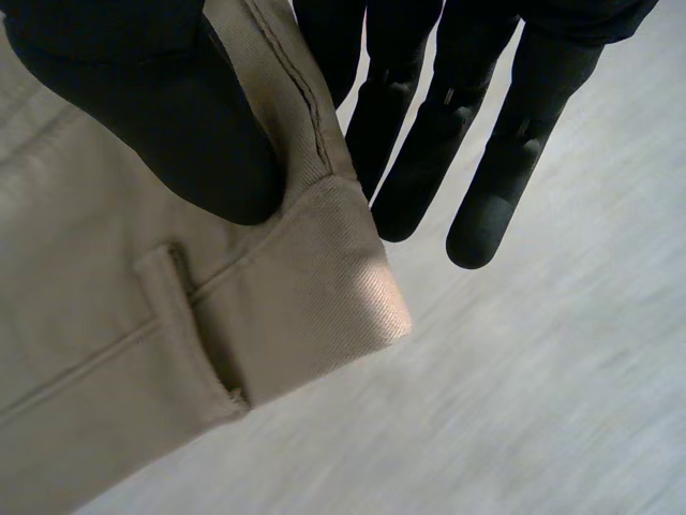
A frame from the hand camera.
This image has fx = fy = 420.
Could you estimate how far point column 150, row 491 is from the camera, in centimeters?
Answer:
Roughly 46.9 cm
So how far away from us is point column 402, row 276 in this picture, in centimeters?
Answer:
Roughly 53.0 cm
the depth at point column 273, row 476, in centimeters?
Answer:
Roughly 49.3 cm
